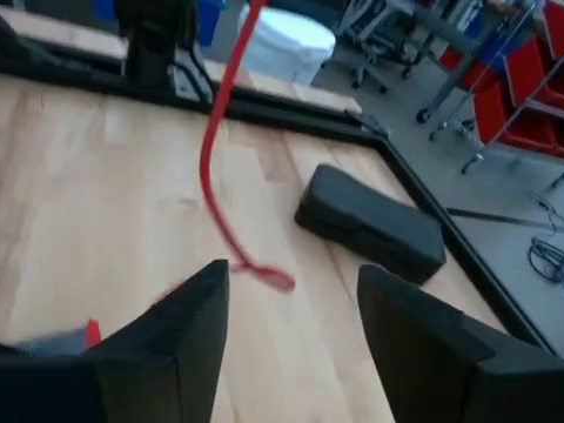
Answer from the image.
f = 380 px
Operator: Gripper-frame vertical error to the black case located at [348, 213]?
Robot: Down 7.8 centimeters.
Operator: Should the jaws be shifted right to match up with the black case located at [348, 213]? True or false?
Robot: true
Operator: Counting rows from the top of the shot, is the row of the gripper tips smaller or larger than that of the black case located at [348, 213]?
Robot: Larger.
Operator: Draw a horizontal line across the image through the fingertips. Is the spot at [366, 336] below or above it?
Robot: Below.
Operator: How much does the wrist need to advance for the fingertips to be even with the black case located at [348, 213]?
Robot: Approximately 26.1 centimeters.
